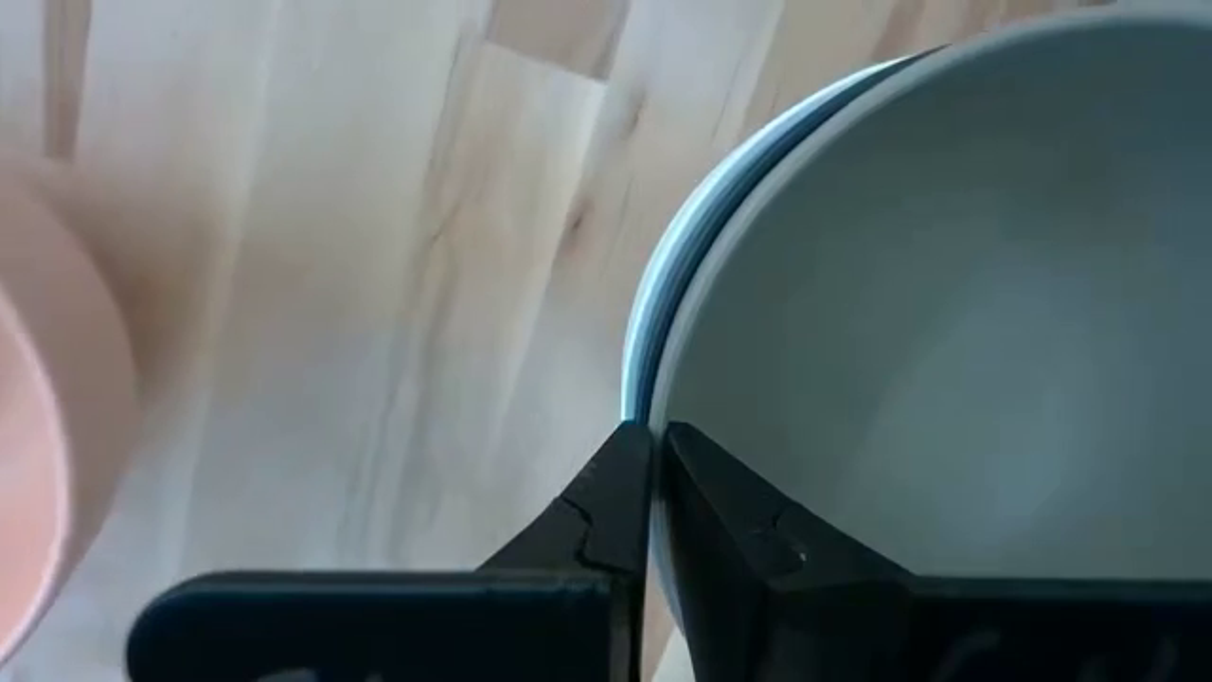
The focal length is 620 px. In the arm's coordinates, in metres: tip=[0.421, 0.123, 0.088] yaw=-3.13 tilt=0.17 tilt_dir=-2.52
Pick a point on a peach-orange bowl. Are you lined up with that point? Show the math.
Peach-orange bowl: at (65, 349)
Going straight down, the gripper lands at: (599, 329)
Error right in the image ≈ -0.115 m
Error up in the image ≈ 0.015 m (as if seen from straight overhead; perspective puts the point's pixel below the landing spot)
Image right, in the arm's axes = (cos(yaw), sin(yaw)) = (cos(-3.13), sin(-3.13)) = (-1.000, -0.012)
Image up, in the arm's axes = (-sin(yaw), cos(yaw)) = (0.012, -1.000)
Move = error right × image right + error up × image up = -0.115 × (-1.000, -0.012) + 0.015 × (0.012, -1.000) = (0.115, -0.014) m
New position = tip + move = (0.421, 0.123) + (0.115, -0.014) = (0.536, 0.109) m
Distance to move = √(0.115² + (-0.014)²) = 0.116 m
Lined up (within 0.02 m)? 0.116 ≥ 0.02, so no
